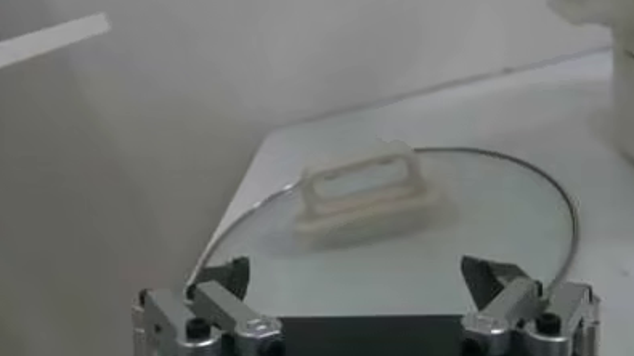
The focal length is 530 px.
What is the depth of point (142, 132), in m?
0.770
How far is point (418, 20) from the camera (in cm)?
67.3
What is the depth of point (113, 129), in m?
0.772
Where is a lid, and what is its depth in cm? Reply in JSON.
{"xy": [353, 250], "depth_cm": 40.0}
